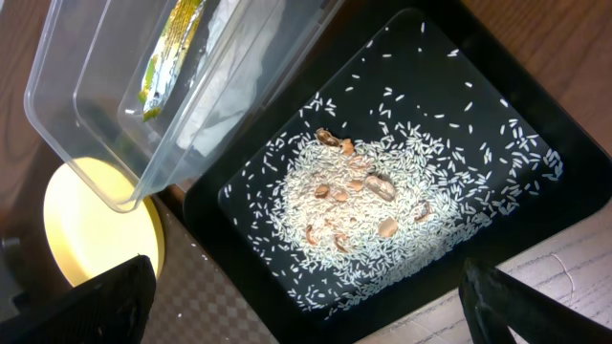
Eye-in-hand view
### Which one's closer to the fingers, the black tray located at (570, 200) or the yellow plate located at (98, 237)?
the black tray

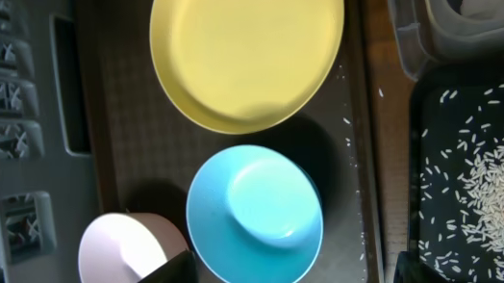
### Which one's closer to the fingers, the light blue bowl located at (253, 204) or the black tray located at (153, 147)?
the light blue bowl

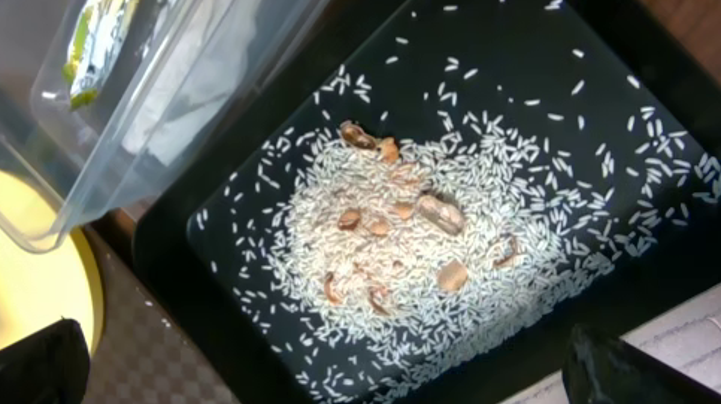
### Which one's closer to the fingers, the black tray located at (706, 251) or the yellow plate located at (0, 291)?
the black tray

